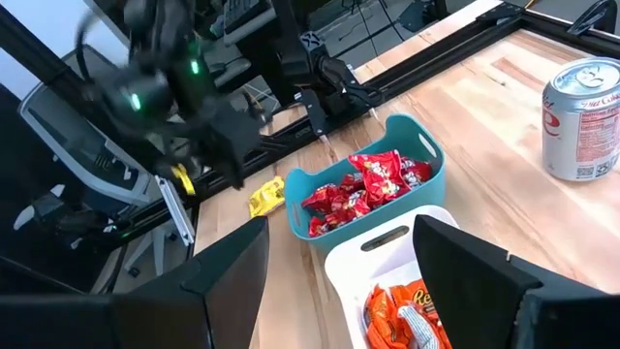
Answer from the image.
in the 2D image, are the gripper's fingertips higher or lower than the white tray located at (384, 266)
higher

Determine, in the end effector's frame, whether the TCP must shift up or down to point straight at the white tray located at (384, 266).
down

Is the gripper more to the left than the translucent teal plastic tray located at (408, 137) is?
yes

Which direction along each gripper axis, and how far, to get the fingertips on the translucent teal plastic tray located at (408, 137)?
right by 11.9 cm, down by 5.1 cm, forward by 34.1 cm

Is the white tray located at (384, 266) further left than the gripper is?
no

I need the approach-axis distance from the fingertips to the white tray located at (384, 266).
21.2 cm

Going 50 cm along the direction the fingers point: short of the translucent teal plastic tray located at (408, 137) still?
no

